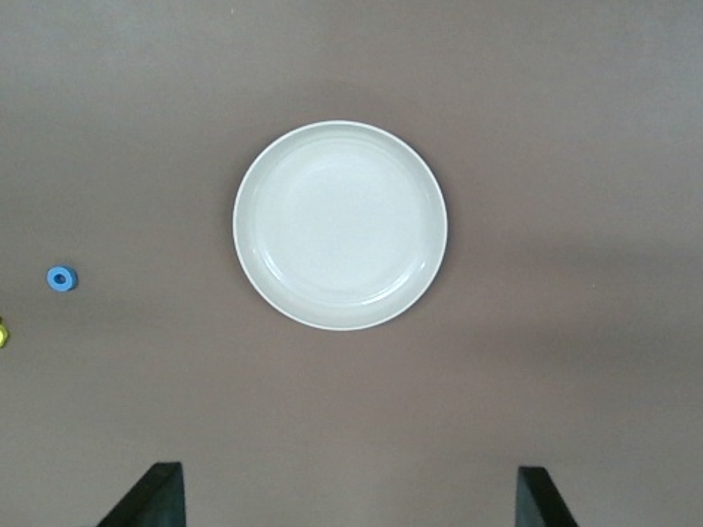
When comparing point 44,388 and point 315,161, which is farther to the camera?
point 44,388

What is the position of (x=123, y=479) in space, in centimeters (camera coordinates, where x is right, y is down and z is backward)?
(-25.3, 24.1, -64.5)

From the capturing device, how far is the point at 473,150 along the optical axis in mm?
528

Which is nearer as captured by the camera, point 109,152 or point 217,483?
point 109,152

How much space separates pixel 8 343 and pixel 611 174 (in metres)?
0.630

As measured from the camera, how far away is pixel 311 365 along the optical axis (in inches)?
23.42

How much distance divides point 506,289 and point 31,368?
1.639 ft

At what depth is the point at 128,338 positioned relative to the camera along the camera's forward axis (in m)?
0.598

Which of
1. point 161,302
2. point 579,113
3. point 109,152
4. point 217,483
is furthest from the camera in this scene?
point 217,483

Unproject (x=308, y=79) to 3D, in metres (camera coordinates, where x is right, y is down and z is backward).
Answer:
(-0.038, -0.167, -0.521)

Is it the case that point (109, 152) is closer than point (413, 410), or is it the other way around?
point (109, 152)

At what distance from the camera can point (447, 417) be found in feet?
1.973

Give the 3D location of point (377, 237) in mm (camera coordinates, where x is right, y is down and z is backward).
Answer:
(26, -25, -551)

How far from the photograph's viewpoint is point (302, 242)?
55.6 cm

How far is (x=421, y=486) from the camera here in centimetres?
62.5

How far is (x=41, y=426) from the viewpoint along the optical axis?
632 millimetres

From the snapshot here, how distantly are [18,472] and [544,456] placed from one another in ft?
1.913

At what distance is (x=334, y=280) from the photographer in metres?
0.565

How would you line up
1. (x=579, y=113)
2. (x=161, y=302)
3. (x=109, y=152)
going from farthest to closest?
(x=161, y=302) → (x=109, y=152) → (x=579, y=113)

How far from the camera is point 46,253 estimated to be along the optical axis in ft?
1.899

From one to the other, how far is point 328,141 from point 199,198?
0.450 feet

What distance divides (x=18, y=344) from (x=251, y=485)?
28.6 centimetres

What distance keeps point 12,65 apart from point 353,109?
0.309m
